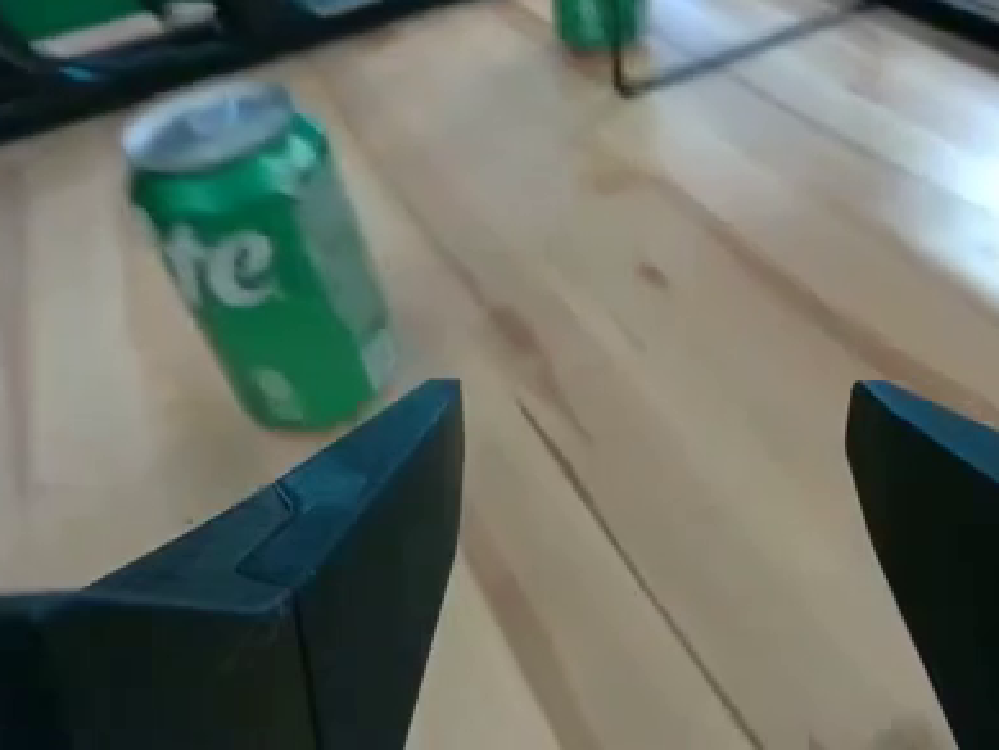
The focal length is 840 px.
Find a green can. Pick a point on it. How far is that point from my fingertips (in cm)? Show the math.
Where the fingertips would meet: at (681, 426), depth ~ 10.9 cm
Green can: at (234, 183), depth ~ 25.1 cm
Forward = object depth - fingertip depth = 25.1 - 10.9 = 14.2 cm
Right of the fingertips ~ -12.1 cm
Down from the fingertips ~ -4.9 cm
Total distance = sqrt(forward**2 + right**2 + down**2) = sqrt(14.2**2 + (-12.1)**2 + (-4.9)**2) = 19.3 cm
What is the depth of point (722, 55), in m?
0.529
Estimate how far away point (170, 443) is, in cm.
32.6
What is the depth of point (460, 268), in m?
0.392
